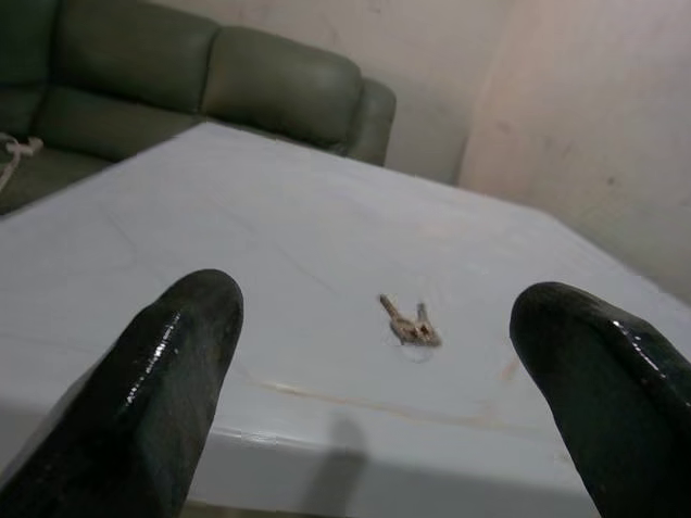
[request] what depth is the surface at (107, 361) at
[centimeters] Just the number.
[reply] 6.5
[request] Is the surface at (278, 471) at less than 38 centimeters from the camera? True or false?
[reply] true
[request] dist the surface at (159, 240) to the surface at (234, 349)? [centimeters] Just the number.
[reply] 26.0
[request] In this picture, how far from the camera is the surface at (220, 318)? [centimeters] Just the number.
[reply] 8.8
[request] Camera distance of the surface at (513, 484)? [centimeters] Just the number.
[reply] 20.5
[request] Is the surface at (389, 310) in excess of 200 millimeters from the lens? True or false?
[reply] true
